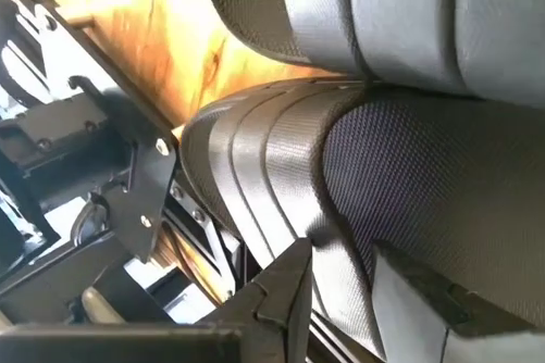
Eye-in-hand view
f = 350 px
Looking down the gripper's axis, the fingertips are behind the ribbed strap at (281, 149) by 0.01 meters.
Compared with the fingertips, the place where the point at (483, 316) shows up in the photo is lower.
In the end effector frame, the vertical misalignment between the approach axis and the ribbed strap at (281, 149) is 0.03 meters up.
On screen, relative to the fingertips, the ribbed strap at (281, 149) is higher.
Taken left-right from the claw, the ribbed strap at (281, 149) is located 0.02 meters to the left.
